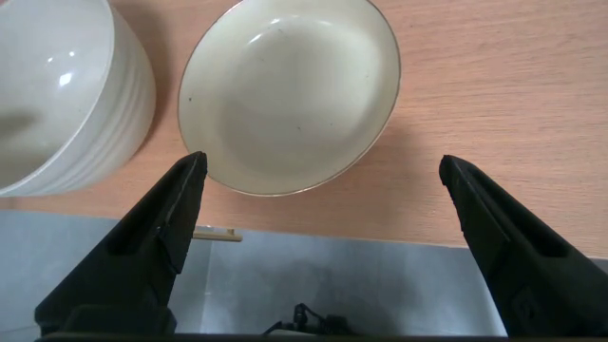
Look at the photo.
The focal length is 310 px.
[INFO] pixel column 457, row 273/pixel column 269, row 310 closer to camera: pixel column 457, row 273
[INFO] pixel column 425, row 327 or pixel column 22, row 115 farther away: pixel column 425, row 327
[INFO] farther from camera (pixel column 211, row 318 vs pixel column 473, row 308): pixel column 211, row 318
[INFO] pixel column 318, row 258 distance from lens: 92.1 cm
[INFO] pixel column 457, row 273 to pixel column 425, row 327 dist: 16.6 cm
